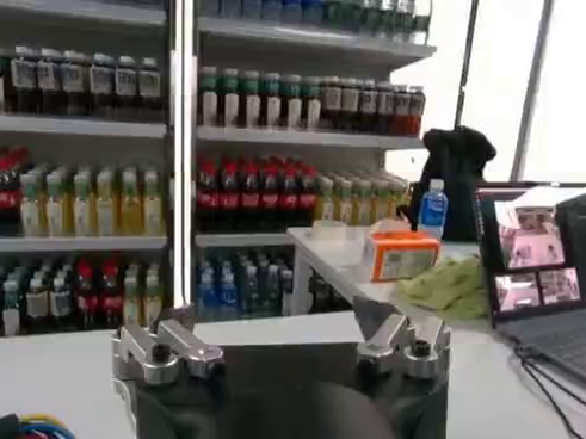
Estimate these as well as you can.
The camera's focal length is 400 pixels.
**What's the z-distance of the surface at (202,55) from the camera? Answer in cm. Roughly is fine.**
149 cm

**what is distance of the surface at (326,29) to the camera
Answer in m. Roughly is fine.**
1.40 m

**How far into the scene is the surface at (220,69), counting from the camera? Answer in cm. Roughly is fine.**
130 cm

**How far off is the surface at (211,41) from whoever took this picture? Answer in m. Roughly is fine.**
1.39 m

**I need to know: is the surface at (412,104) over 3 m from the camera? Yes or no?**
no

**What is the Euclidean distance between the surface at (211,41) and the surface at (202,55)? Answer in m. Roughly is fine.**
0.11 m

